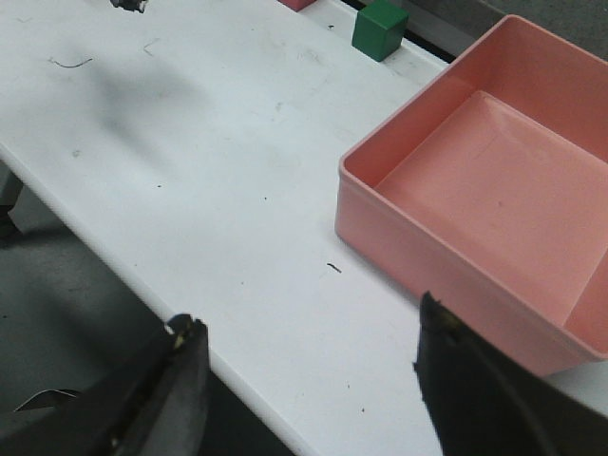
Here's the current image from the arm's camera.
Q1. depth of the spot at pixel [25, 51]
Roughly is fine. Spell it out.
A1. Fifty-six centimetres

Q2. The spot at pixel [265, 305] is how far from the camera? Roughly is fine. Spell it out.
A2. Forty-two centimetres

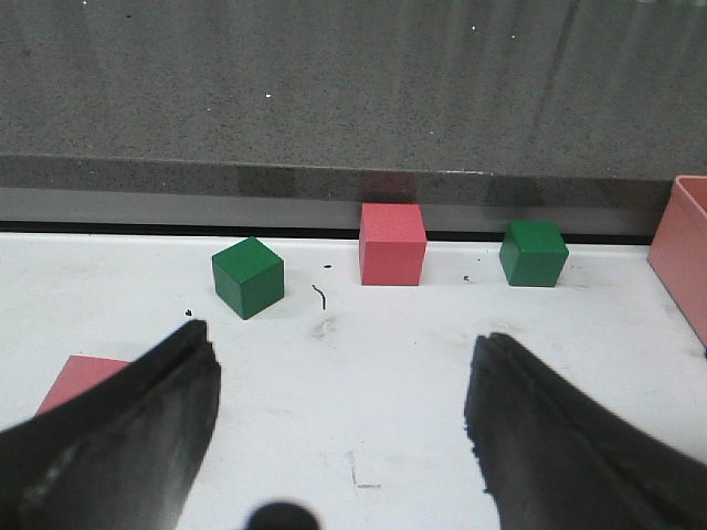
Q3. depth of the spot at pixel [99, 283]
Roughly is fine. Spell it out.
A3. Fifty-three centimetres

Q4. The spot at pixel [95, 313] is how far from the camera? Roughly is fine. Spell it out.
A4. Fifty centimetres

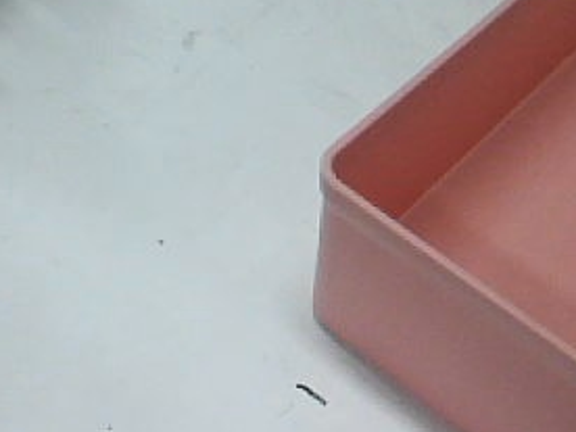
Q5. depth of the spot at pixel [124, 328]
Roughly is fine. Spell it out.
A5. Forty-five centimetres

Q6. The spot at pixel [26, 153] is how far from the camera? Roughly is fine. Spell it out.
A6. Fifty centimetres

